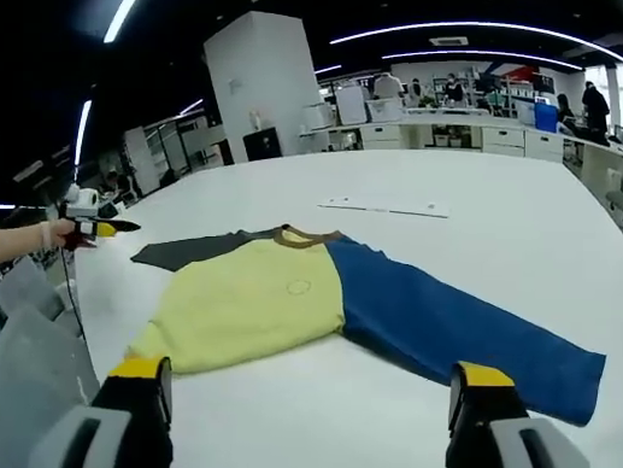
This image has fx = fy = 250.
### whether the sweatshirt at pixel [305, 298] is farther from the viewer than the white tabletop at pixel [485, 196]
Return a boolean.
False

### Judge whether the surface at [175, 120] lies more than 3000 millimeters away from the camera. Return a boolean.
True

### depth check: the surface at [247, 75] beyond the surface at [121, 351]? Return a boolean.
True

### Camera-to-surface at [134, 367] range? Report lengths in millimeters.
Roughly 75 millimeters

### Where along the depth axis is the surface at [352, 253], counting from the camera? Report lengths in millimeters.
Roughly 378 millimeters

